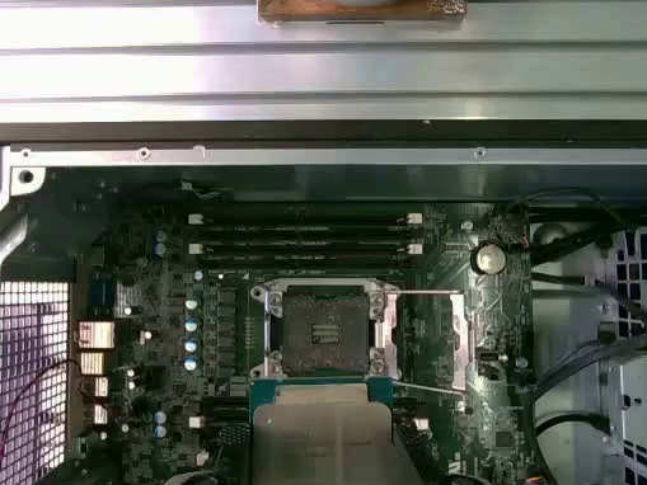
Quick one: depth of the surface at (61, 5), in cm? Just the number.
38.2
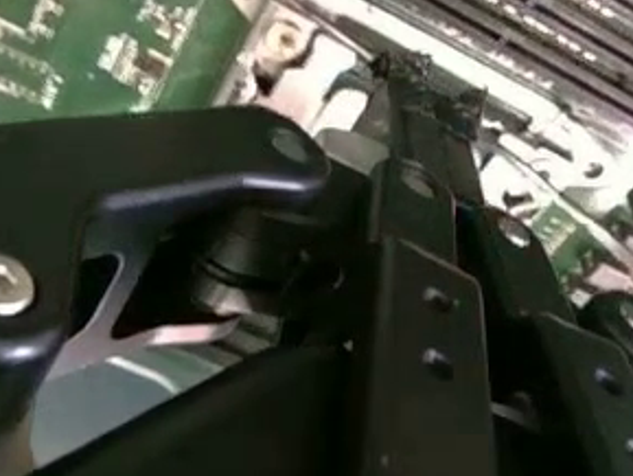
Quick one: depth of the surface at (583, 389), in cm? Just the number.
8.8
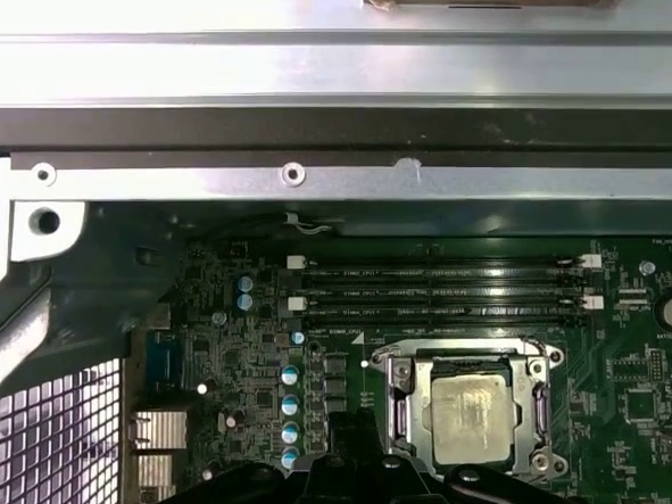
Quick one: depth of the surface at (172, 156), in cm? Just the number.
8.9
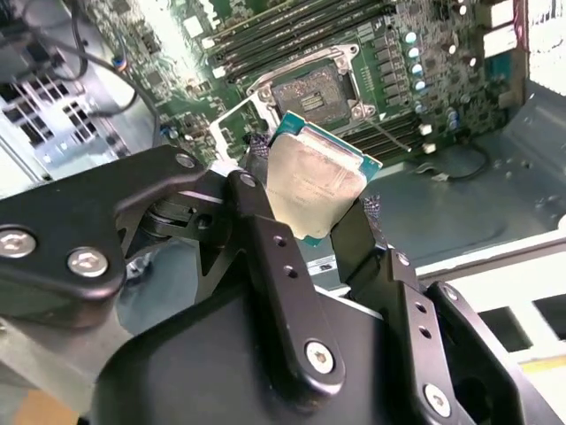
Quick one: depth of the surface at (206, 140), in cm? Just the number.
34.2
